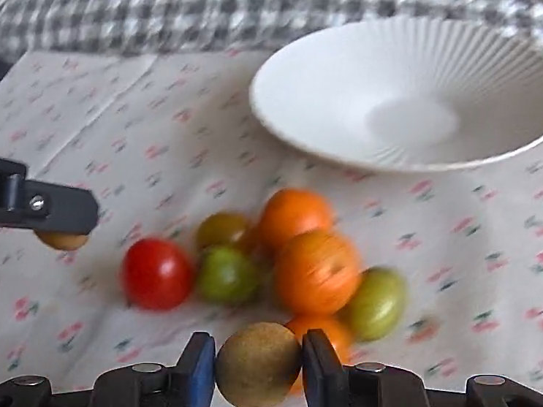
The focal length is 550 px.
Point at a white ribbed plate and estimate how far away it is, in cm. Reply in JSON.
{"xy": [388, 95], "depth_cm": 40.1}
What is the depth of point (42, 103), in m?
0.503
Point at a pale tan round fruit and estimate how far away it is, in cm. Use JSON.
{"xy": [258, 362], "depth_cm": 12.5}
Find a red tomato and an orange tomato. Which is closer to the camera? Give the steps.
Red tomato: at (156, 269), depth ~ 26.1 cm
Orange tomato: at (319, 267), depth ~ 22.5 cm
Depths: 22.5 < 26.1
Answer: orange tomato
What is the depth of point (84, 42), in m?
0.569
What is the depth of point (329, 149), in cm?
32.2
